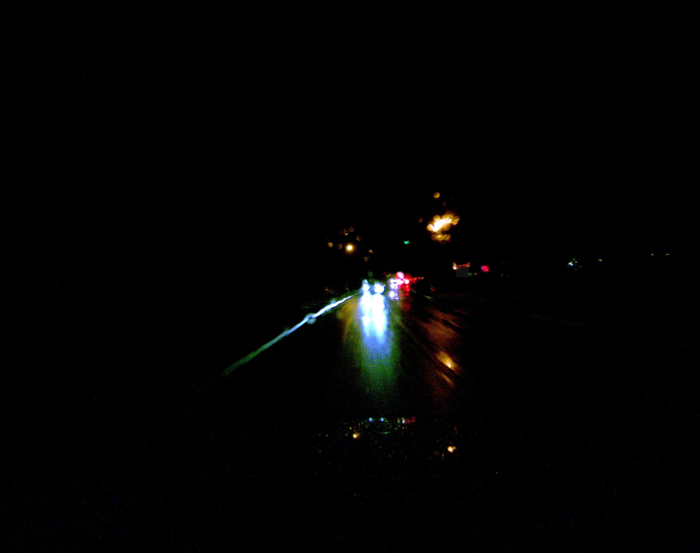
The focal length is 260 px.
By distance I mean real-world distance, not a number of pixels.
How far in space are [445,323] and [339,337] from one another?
6725 mm

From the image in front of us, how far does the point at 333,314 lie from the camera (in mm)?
14122

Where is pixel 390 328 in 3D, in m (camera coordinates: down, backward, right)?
(2.37, -11.87, 1.86)

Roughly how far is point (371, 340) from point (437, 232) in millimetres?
15810

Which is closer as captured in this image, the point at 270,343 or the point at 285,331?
the point at 270,343

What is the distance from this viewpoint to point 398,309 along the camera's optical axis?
67.4ft

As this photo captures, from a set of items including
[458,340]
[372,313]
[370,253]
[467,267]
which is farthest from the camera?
[467,267]

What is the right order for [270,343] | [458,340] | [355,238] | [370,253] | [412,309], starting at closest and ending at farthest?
[270,343] → [458,340] → [412,309] → [370,253] → [355,238]

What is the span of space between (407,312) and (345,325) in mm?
9149

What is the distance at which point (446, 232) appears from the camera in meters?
22.0

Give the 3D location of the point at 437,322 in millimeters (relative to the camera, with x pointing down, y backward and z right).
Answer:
(2300, -12981, 4400)

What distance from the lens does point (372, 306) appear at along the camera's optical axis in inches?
947

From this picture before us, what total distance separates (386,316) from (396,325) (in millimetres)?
3689

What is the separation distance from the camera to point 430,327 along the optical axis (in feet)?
37.7

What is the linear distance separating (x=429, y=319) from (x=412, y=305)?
929 centimetres

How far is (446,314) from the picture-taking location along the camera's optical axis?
15910 millimetres

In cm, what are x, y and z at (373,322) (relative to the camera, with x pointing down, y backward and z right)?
(248, -1402, 130)

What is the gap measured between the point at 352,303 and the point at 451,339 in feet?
39.2

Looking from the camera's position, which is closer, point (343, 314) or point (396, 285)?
point (343, 314)

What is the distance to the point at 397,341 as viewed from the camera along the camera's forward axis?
8908mm

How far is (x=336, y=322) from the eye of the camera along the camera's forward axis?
11396 millimetres

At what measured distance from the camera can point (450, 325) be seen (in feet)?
39.0

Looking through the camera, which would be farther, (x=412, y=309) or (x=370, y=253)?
(x=370, y=253)
